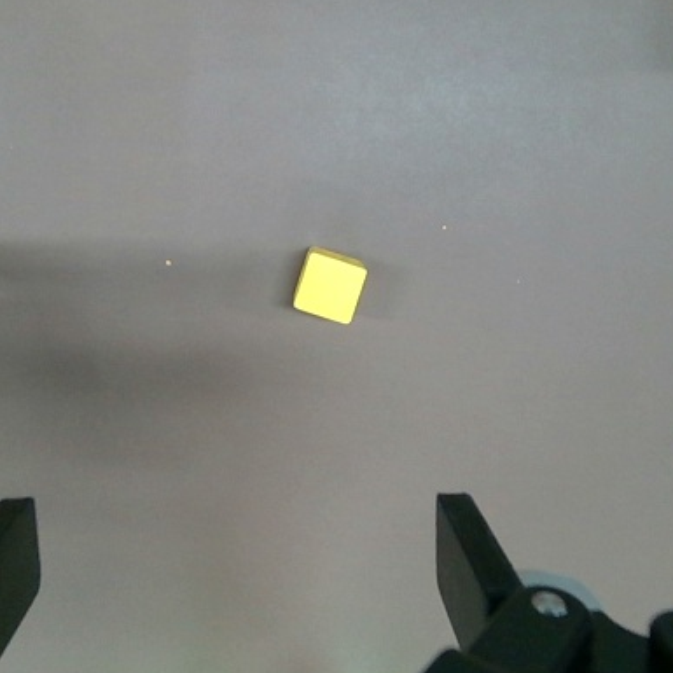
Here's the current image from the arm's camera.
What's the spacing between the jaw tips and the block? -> roughly 40.7 cm
